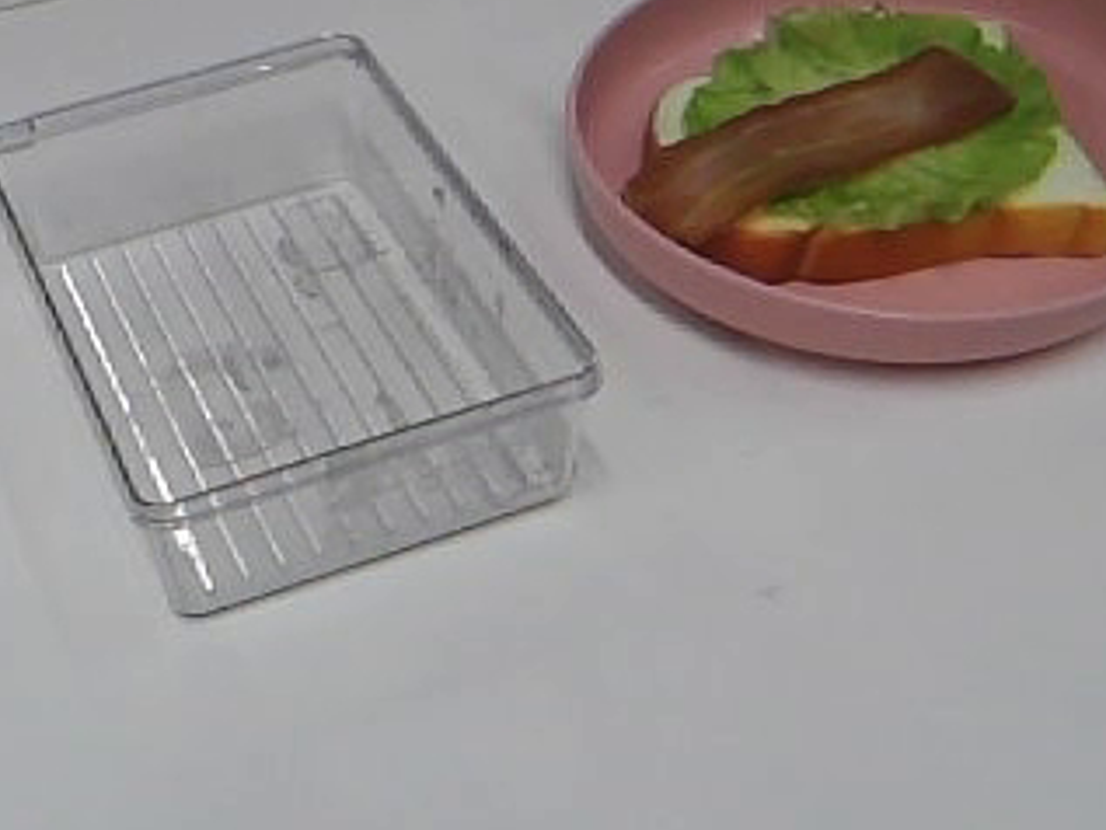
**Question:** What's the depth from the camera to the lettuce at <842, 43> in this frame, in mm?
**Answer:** 588 millimeters

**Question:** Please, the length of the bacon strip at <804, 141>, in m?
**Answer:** 0.123 meters

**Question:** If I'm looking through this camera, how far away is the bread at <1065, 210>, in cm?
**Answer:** 53.7 centimeters

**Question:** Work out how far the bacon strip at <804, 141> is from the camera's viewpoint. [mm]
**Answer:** 548 millimeters

